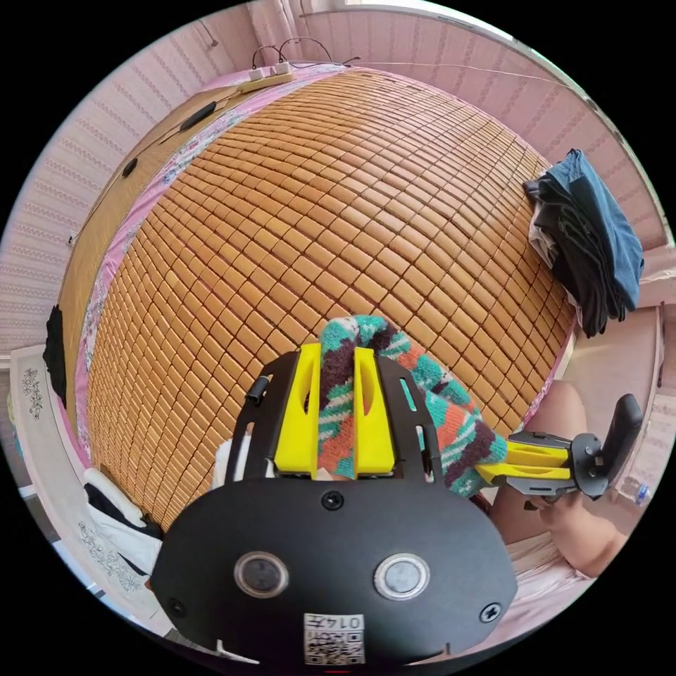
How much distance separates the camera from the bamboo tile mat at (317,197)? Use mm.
The bamboo tile mat at (317,197) has a depth from the camera of 232 mm.

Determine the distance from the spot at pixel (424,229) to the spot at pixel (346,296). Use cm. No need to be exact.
As the crow flies, the spot at pixel (424,229) to the spot at pixel (346,296) is 14 cm.

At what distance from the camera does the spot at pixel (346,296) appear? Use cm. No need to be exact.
The range from the camera to the spot at pixel (346,296) is 23 cm.

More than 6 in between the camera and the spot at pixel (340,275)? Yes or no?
Yes.

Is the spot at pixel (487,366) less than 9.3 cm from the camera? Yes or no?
No.

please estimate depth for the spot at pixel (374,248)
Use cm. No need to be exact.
The spot at pixel (374,248) appears at a camera distance of 23 cm.

